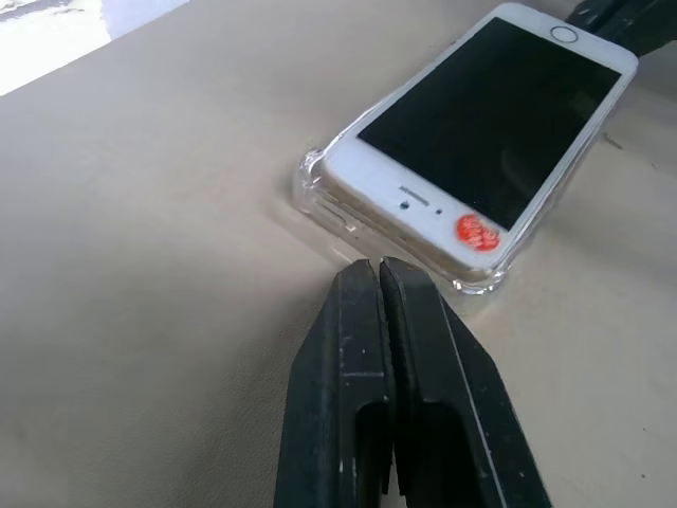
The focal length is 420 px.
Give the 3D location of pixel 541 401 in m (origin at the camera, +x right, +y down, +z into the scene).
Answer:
(0.047, 0.034, 0.097)

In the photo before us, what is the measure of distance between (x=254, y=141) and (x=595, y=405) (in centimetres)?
11.4

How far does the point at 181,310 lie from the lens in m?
0.10

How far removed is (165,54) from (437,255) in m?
0.11

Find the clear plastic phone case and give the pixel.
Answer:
(309, 193)

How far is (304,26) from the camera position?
0.15 meters

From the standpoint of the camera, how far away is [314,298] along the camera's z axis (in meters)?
0.10

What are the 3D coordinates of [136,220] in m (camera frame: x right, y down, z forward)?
(-0.052, -0.009, 0.108)

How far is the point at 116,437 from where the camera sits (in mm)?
81

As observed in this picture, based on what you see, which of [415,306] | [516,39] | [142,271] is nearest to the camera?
[415,306]

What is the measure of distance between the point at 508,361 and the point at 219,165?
93mm

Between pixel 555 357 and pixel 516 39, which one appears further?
pixel 516 39

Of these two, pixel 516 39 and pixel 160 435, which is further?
pixel 516 39

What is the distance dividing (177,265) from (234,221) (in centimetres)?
1.9

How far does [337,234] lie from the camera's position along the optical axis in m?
0.11

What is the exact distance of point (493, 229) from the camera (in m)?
0.10

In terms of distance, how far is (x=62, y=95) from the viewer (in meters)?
0.13

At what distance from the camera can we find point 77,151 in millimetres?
119
